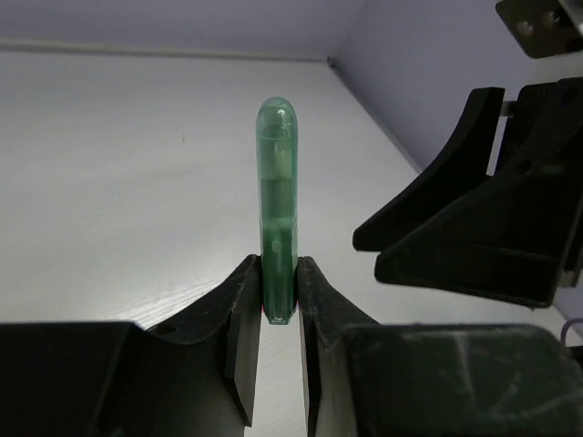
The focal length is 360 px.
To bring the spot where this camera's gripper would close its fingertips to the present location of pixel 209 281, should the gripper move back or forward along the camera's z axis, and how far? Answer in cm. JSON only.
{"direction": "forward", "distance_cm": 26.3}

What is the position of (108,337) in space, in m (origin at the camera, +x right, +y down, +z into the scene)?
(-0.018, 0.011, 0.034)

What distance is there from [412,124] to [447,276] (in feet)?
2.289

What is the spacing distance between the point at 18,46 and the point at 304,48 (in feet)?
1.792

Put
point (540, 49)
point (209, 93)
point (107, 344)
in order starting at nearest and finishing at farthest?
point (107, 344) → point (540, 49) → point (209, 93)

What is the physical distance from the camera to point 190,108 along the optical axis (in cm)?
56.0

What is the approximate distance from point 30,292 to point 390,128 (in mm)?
750

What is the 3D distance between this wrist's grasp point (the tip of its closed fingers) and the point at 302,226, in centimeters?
37.3

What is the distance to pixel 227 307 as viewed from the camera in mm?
90

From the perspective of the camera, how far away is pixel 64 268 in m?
0.355

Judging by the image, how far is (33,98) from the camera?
44.9 centimetres

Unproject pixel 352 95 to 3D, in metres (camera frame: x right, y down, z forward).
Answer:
(0.133, -0.294, 0.813)

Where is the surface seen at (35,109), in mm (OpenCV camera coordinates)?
(-323, -143, 441)

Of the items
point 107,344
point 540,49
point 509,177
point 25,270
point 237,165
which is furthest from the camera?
point 237,165

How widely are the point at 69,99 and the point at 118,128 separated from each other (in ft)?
0.242

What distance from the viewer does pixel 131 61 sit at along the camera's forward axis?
56.4cm

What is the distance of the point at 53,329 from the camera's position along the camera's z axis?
0.113ft

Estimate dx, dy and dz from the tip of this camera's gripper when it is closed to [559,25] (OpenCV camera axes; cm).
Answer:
(13.9, -11.5, 2.7)

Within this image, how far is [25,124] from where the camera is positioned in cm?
42.4

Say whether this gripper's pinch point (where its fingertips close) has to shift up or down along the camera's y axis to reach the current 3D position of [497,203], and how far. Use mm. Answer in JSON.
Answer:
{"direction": "up", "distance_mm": 25}

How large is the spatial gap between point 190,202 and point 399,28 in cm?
60.6

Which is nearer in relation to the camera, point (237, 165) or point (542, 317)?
point (237, 165)

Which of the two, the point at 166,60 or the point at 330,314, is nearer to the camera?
the point at 330,314

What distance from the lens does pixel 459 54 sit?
0.679 meters

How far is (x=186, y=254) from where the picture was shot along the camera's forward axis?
419 millimetres

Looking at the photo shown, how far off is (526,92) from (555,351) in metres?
0.207

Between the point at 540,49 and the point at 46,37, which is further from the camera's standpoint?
the point at 46,37
